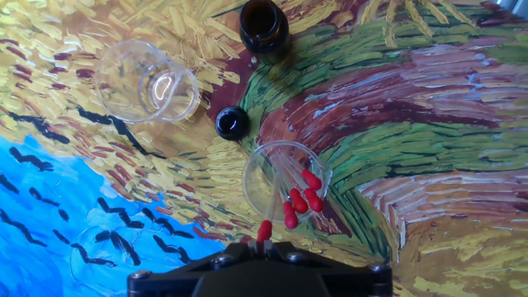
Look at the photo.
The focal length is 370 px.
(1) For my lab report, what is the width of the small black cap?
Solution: About 0.042m across.
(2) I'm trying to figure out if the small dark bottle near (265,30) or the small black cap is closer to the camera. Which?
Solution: The small dark bottle, it seems.
